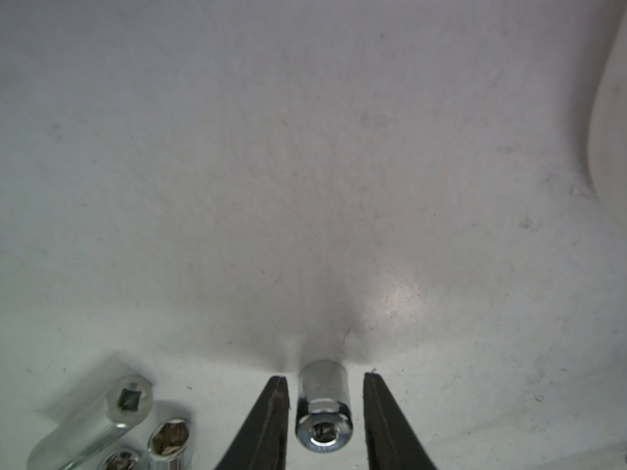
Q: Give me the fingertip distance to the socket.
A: 0.009 m
